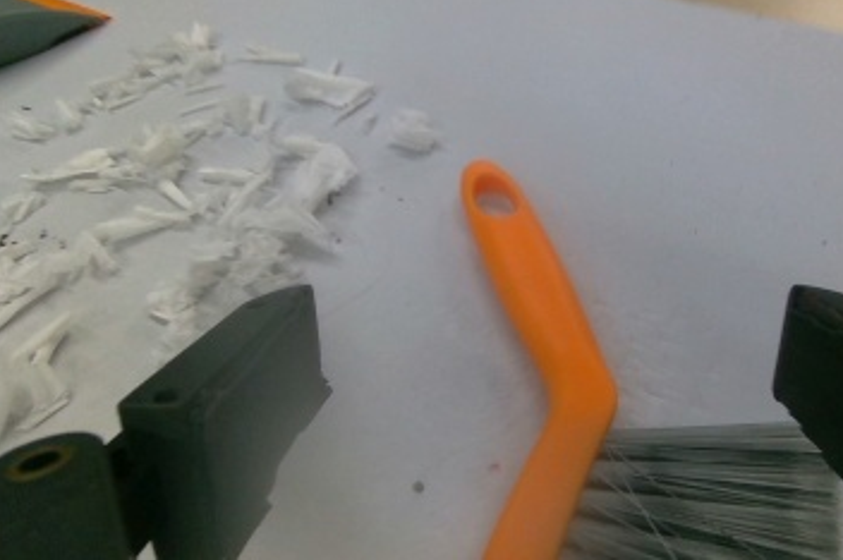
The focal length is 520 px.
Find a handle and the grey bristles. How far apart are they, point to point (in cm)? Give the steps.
Handle: pixel (544, 319), depth ≈ 16.6 cm
Grey bristles: pixel (712, 498), depth ≈ 14.0 cm
Difference in the image plane ≈ 6.3 cm
Depth difference = 16.6 − 14.0 = 2.6 cm
Straight-line distance = √(difference in the image plane² + depth difference²) = √(6.3² + 2.6²) = 6.8 cm
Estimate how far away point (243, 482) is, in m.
0.068
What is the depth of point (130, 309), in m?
0.186
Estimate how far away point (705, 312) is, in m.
0.175
